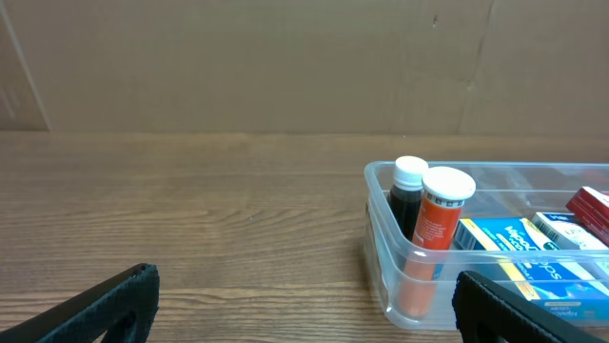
tool tip to the container at x=523, y=189 along axis (cm):
22
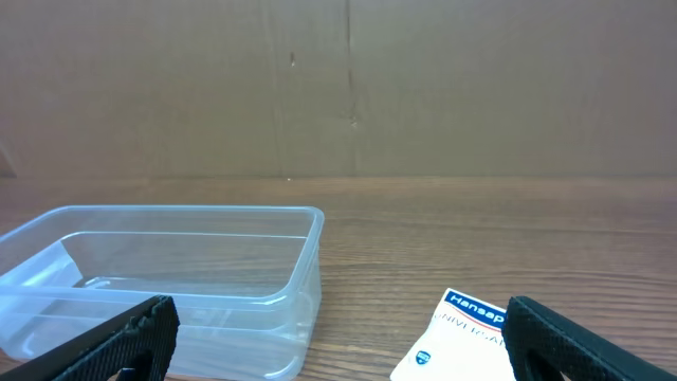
tool tip to the packet along axis (cm):
10
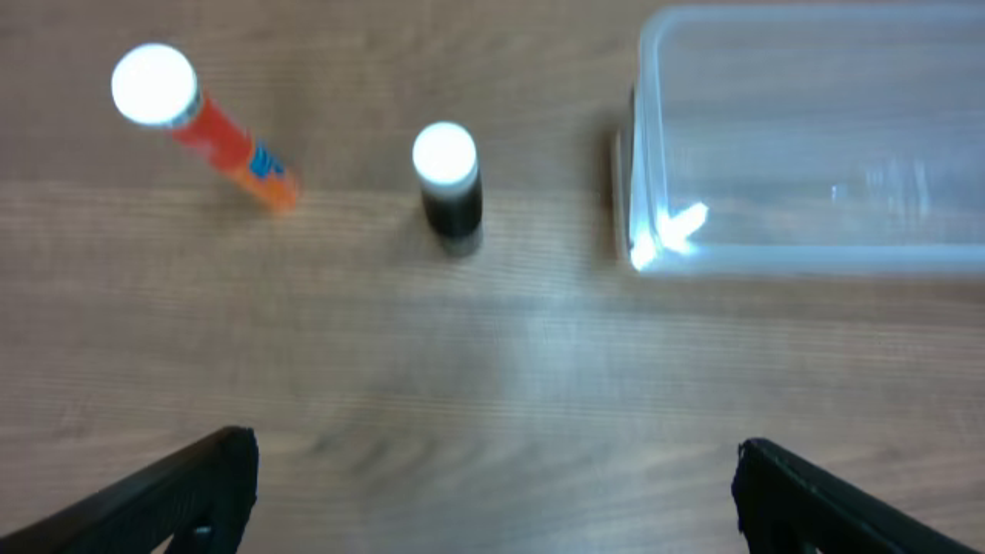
tool tip to the container at x=798, y=148 along axis (cm):
28
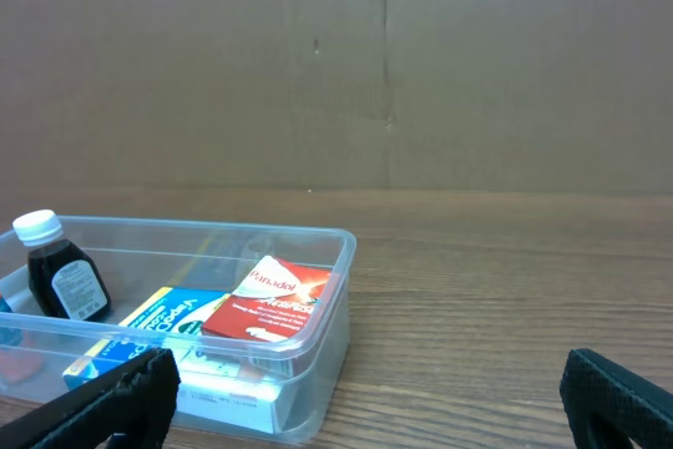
tool tip to the container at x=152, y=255 along axis (cm):
26
